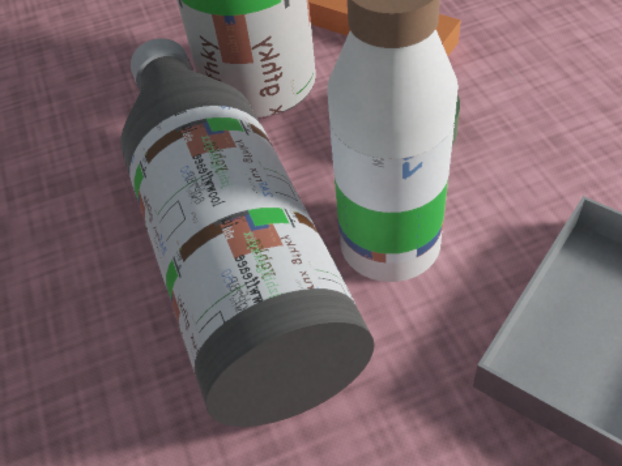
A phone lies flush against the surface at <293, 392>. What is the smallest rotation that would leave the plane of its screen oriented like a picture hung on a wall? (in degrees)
0
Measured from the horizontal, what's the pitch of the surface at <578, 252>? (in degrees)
0
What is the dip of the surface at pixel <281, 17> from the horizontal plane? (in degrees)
90
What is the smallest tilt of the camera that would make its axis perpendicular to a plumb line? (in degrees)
52
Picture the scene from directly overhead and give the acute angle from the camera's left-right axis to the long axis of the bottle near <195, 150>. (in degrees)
68
